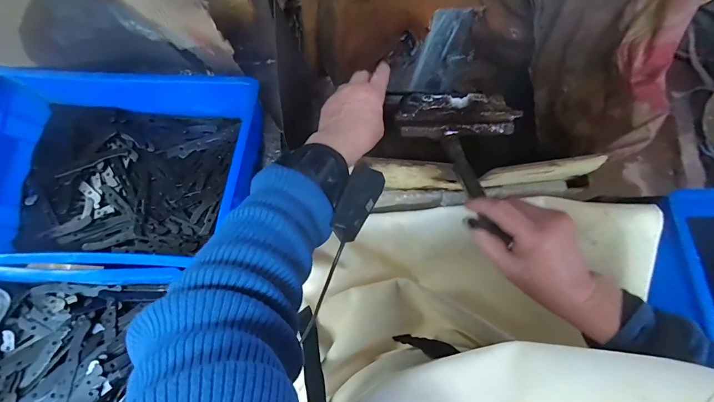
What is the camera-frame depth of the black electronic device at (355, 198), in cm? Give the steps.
Edge pixels: (377, 170), (339, 240)
Real span across the view ~ 7.3 cm
Apparent span = sqrt((377 - 339)**2 + (240 - 170)**2) = 80 px
Focal length ~ 360 px
Depth = focal length * real span / apparent span = 360 * 7.3 / 80 = 32.9 cm
